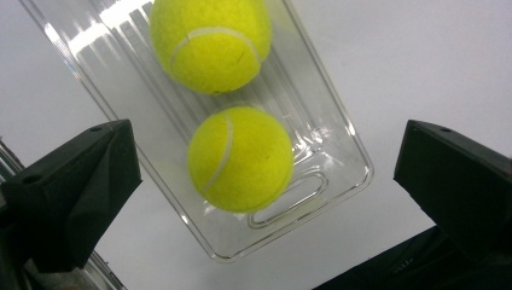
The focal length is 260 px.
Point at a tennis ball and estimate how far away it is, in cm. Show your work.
Pixel: (240, 155)
Endpoints: (203, 196), (278, 122)
Size in pixels = √((278 - 203)² + (196 - 122)²) = 105 px
True size ≈ 6.0 cm
Depth = focal length × true size / size in pixels = 260 × 6.0 / 105 = 14.9 cm
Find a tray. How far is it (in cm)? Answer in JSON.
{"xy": [97, 29], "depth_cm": 17.8}
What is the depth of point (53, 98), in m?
0.186
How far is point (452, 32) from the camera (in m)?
0.195
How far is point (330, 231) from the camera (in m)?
0.228
